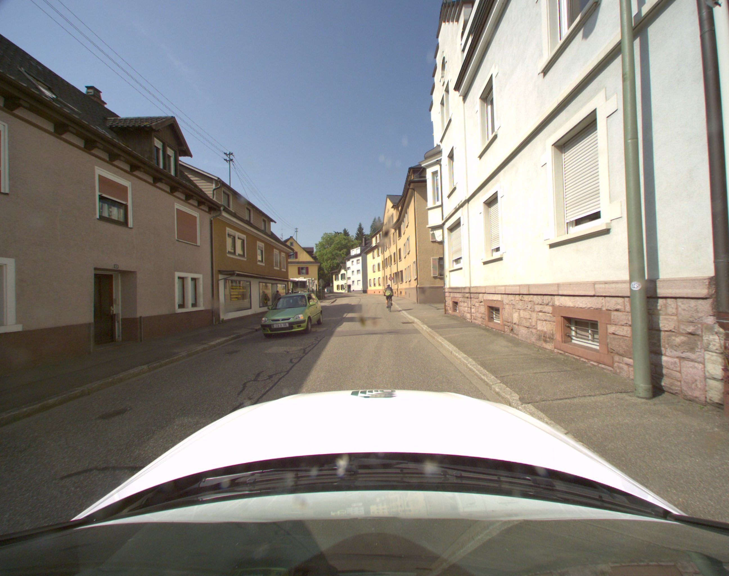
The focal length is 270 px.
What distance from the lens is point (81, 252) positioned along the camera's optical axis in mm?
6815

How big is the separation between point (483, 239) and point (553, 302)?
383 cm

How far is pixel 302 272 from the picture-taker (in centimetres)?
4729

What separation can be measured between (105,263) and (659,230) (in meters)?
11.4

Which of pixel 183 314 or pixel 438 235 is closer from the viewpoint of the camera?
pixel 183 314

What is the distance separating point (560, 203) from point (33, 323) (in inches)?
435

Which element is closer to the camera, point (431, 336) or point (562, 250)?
point (562, 250)

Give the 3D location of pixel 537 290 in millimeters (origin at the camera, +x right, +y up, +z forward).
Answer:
(3465, -86, 5640)

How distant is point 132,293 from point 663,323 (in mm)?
11980

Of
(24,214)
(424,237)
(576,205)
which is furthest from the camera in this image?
(424,237)

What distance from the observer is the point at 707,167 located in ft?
8.85

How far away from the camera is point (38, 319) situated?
19.4ft

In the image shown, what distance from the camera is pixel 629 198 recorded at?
3248mm

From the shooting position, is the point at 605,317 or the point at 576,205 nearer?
the point at 605,317

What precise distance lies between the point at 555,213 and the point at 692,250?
8.00 ft

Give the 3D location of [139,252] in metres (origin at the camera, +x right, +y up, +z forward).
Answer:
(-7.23, 1.05, 8.57)

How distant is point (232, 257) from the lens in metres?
14.7

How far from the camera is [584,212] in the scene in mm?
4646

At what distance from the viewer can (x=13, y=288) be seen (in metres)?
5.51

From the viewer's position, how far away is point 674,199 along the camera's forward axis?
306 cm

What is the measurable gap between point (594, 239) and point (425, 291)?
1794cm

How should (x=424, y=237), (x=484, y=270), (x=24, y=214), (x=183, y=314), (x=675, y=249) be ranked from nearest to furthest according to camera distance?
(x=675, y=249) < (x=24, y=214) < (x=484, y=270) < (x=183, y=314) < (x=424, y=237)

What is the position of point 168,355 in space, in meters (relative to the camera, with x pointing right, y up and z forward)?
(-5.18, -1.75, 7.04)
